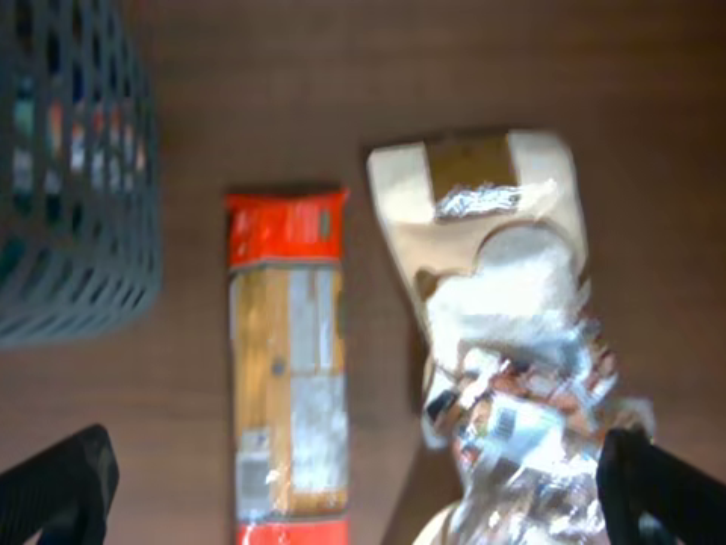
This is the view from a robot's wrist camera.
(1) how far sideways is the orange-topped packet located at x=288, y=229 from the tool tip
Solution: 0.055 m to the left.
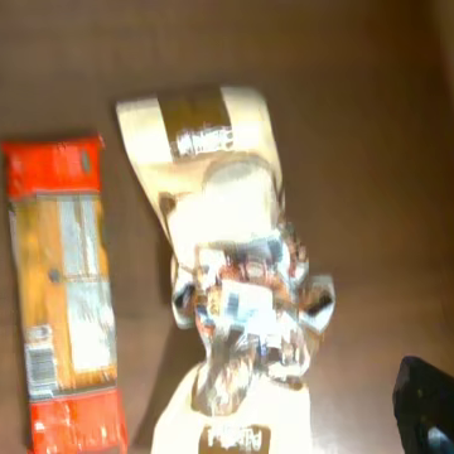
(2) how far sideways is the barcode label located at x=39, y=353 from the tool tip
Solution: 0.137 m to the left.
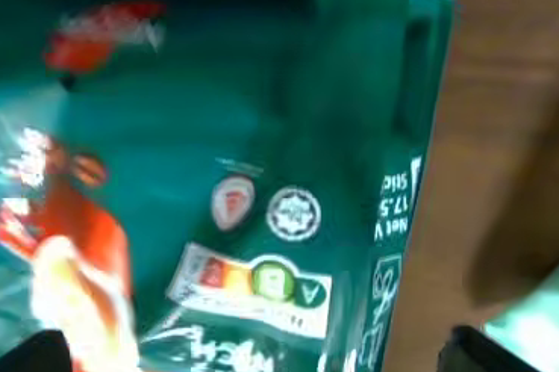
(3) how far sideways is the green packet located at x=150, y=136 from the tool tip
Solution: 0.031 m to the left.
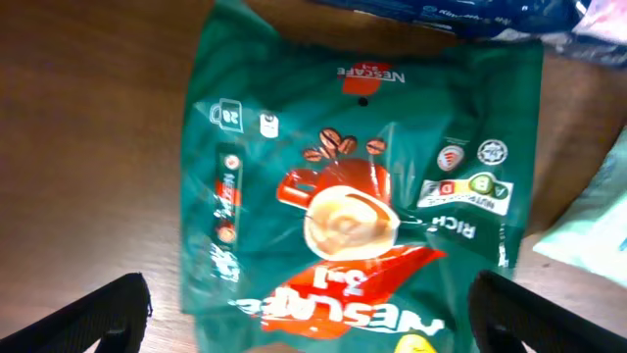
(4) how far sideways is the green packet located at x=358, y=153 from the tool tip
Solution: 0.024 m to the right.
